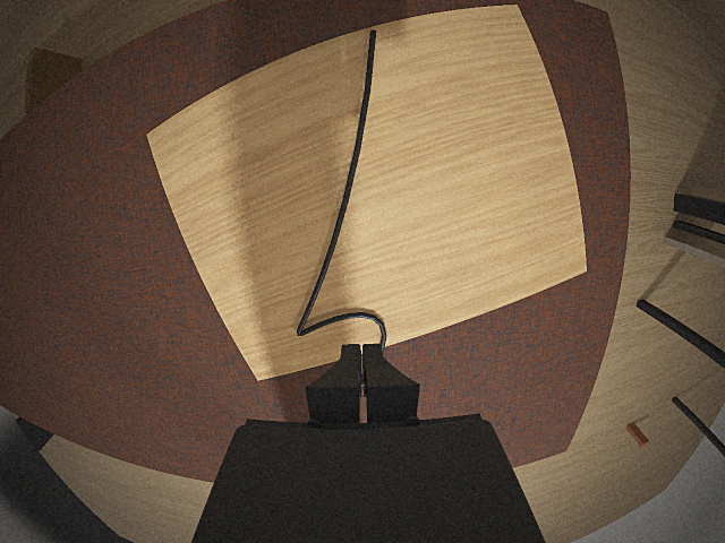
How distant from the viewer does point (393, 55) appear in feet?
0.69

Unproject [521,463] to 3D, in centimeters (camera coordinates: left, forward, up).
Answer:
(-24.8, 36.9, -30.0)

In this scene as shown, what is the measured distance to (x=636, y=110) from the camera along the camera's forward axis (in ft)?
2.78

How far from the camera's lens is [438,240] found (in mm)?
261

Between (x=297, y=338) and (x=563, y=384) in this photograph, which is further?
(x=563, y=384)

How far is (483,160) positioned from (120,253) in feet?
1.24

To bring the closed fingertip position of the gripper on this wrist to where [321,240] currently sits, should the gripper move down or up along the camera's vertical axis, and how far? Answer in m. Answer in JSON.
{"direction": "up", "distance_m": 0.071}

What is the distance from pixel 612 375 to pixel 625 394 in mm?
329

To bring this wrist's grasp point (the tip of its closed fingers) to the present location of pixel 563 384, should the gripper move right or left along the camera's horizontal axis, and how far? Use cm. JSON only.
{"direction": "right", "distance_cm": 25.9}

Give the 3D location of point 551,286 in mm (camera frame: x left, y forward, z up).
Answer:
(-194, 275, -16)

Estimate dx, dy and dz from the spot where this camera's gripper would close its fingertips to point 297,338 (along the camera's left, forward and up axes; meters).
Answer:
(0.064, 0.138, -0.022)

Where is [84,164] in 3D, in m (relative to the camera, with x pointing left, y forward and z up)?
(0.314, 0.231, 0.121)

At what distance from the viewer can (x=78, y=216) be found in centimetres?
24.9

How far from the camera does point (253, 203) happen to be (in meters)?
0.25

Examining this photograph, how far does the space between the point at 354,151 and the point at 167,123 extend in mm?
181

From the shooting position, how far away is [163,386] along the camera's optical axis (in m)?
0.32

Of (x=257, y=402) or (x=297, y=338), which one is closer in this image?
(x=297, y=338)

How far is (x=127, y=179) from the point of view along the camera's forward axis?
23.9 cm

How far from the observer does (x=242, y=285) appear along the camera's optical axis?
27.4 cm

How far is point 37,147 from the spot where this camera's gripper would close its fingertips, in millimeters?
480

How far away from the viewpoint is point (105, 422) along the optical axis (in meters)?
0.36

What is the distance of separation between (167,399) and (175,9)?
1.37 metres

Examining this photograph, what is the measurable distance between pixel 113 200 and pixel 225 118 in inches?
6.22

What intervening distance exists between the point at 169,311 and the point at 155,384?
125 millimetres
